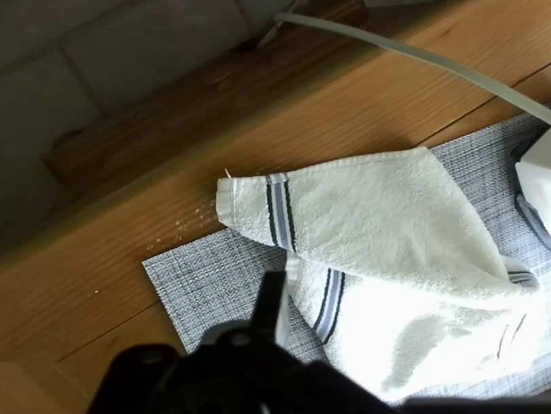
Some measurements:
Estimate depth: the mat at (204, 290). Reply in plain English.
The depth is 0.397m.
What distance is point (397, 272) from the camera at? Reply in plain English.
Somewhere near 0.374m.
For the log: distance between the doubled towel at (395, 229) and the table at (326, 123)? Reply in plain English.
Somewhere around 0.098m.
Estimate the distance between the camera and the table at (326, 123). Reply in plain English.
Looks like 0.376m.
